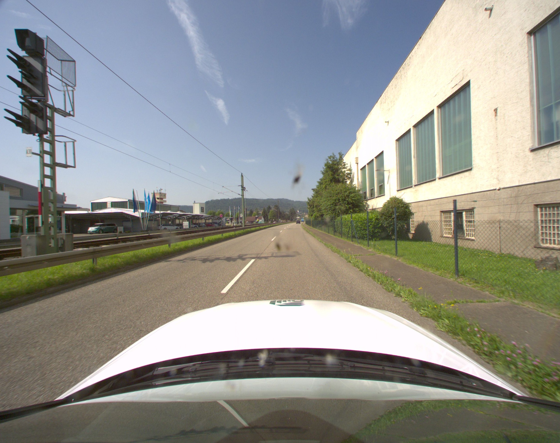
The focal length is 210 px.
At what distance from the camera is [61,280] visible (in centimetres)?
501

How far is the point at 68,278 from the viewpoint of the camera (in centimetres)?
511

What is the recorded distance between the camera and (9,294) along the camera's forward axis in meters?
4.04

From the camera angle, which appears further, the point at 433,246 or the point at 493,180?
the point at 433,246

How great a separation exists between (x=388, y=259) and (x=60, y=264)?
9546 millimetres

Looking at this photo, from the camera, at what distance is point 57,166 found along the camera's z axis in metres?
7.36

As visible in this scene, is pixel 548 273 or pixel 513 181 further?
pixel 513 181

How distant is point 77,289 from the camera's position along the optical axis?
4829 millimetres

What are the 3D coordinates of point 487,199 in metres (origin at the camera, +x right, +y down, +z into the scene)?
(8.43, -0.85, 8.69)

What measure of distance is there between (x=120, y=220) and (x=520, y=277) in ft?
176

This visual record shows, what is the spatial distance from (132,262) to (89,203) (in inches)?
2623

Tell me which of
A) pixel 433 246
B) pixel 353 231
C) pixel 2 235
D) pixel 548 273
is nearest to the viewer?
pixel 548 273

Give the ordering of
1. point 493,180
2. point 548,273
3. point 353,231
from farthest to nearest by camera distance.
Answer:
1. point 353,231
2. point 493,180
3. point 548,273

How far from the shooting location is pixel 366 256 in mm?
8074

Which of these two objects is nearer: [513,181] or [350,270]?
[350,270]

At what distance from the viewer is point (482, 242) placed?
900 centimetres

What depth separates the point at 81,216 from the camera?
129ft

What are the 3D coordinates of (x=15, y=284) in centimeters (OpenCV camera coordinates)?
(-569, 135, 444)

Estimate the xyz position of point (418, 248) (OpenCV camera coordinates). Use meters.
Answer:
(5.91, 1.21, 9.21)

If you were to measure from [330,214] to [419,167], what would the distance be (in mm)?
8787

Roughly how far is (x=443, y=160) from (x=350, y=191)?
8929 mm

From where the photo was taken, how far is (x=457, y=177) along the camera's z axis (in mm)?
10235

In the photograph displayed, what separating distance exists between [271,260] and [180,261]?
3.55 meters
